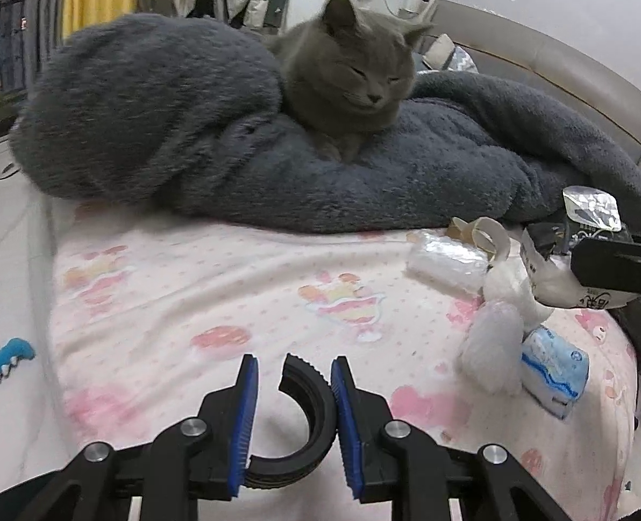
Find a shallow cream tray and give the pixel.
There isn't a shallow cream tray in this view.
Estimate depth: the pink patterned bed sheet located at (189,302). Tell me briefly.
Looks like 169mm.
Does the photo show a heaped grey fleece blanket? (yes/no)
Yes.
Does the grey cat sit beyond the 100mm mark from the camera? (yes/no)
Yes.
